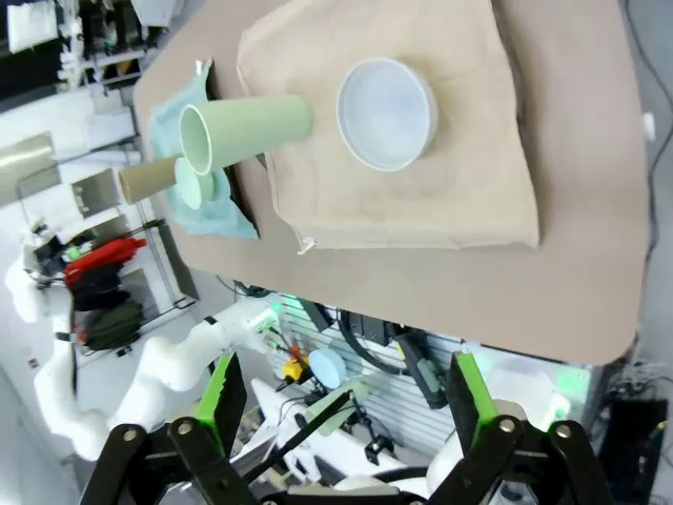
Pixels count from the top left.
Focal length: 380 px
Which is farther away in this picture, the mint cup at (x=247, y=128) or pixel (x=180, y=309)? pixel (x=180, y=309)
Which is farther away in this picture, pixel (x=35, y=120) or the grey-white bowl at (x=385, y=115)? pixel (x=35, y=120)
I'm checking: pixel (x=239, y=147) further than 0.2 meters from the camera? yep
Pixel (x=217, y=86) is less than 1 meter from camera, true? yep
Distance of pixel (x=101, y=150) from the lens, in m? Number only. 3.332
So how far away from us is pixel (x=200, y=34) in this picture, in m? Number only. 0.610
